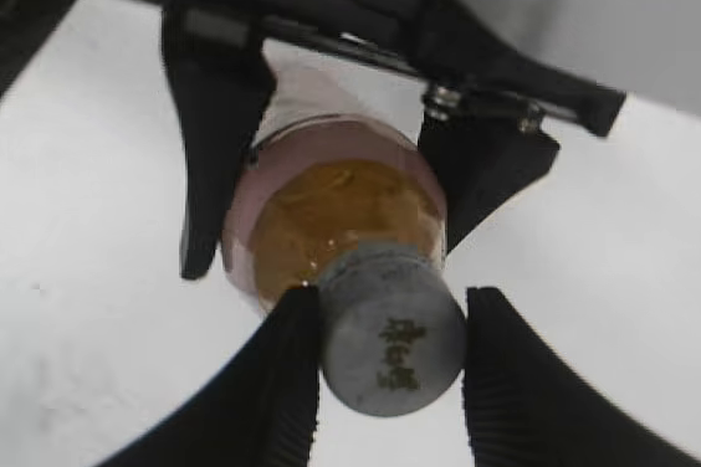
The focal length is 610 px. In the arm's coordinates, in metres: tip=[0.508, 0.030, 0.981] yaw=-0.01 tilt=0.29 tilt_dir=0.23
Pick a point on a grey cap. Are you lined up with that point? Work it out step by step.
Grey cap: pixel (395, 348)
Spot straight below the gripper: (394, 334)
Error right in the picture ≈ -0.004 m
Error up in the picture ≈ 0.005 m, ignoring height (the point only appears below the landing spot because of the viewpoint)
Picture right, in the arm's axes = (cos(yaw), sin(yaw)) = (cos(-0.01), sin(-0.01)) = (1.000, -0.010)
Picture up, in the arm's axes = (-sin(yaw), cos(yaw)) = (0.010, 1.000)
Move = error right × picture right + error up × picture up = -0.004 × (1.000, -0.010) + 0.005 × (0.010, 1.000) = (-0.004, 0.005) m
New position = tip + move = (0.508, 0.030) + (-0.004, 0.005) = (0.504, 0.035) m
Distance to move = √((-0.004)² + 0.005²) = 0.006 m
Lined up (within 0.02 m)? 0.006 < 0.02, so yes
